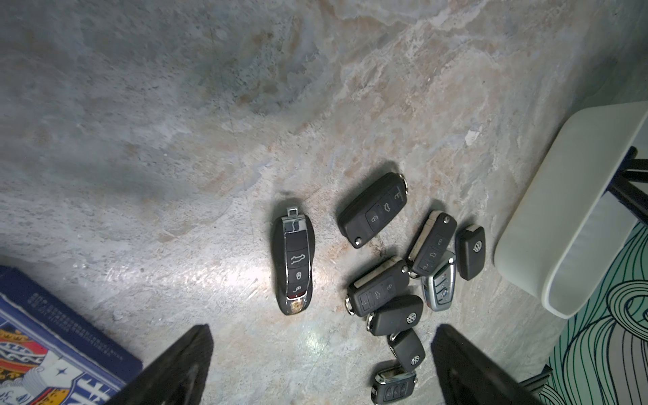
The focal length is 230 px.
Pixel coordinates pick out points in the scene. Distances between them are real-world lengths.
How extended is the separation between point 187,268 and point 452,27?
258 mm

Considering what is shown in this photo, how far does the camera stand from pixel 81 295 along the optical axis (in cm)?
12.8

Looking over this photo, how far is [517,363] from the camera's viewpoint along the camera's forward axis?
455 millimetres

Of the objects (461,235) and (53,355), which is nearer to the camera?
(53,355)

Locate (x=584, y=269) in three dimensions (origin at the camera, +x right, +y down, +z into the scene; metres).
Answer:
(0.375, 0.085, 0.321)

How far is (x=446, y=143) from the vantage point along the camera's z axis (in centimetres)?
21.1

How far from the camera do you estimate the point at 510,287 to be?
348 millimetres

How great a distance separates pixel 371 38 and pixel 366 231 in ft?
0.423

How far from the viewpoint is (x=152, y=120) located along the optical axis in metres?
0.120

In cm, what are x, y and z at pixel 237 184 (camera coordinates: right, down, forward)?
(-5.3, -1.3, 14.7)

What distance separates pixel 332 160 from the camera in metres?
0.169

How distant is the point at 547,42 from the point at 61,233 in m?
0.414

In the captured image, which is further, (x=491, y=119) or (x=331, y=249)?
(x=491, y=119)

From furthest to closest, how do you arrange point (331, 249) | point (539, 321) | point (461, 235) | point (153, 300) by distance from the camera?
point (539, 321) → point (461, 235) → point (331, 249) → point (153, 300)

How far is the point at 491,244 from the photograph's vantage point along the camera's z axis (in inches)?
11.50

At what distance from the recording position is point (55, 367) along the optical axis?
11.6 centimetres

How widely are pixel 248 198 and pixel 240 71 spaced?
2.81 inches
